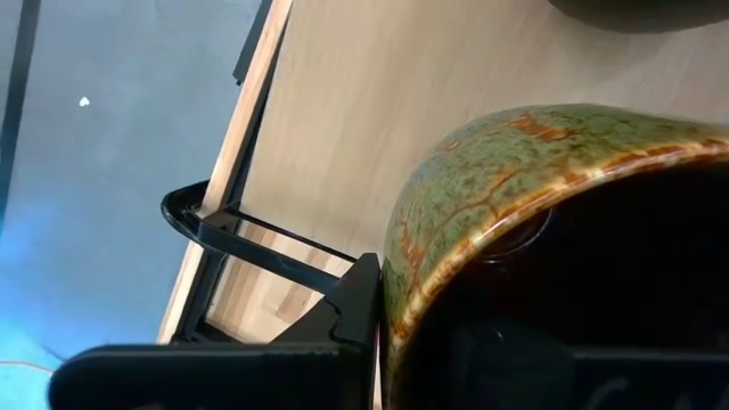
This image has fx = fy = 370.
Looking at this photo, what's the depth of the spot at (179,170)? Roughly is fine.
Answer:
Estimated at 1.2 metres.
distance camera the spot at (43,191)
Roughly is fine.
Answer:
That's 1.4 metres.
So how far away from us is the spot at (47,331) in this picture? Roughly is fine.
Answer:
The depth is 1.5 metres.
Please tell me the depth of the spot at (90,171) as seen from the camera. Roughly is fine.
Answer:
I'd say 1.3 metres.
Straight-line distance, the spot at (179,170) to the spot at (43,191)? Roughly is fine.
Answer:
Around 0.6 metres, point to point.
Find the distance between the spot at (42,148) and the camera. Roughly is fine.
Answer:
The spot at (42,148) sits about 1.3 metres away.
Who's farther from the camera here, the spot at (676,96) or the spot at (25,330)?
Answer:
the spot at (25,330)
